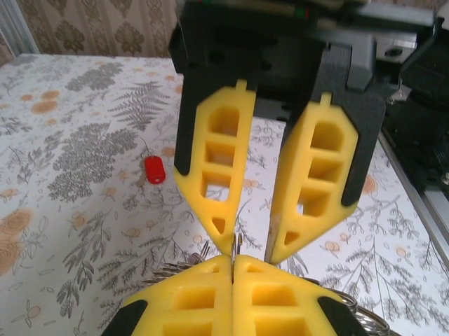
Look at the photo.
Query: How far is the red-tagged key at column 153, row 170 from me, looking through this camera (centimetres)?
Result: 33.9cm
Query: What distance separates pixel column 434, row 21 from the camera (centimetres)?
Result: 9.6cm
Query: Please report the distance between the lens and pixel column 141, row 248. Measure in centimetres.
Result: 27.0cm
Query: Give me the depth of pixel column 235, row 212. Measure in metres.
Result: 0.099m
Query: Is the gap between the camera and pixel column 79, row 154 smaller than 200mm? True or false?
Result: false
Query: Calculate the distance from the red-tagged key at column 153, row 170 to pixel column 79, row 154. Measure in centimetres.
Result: 11.6cm
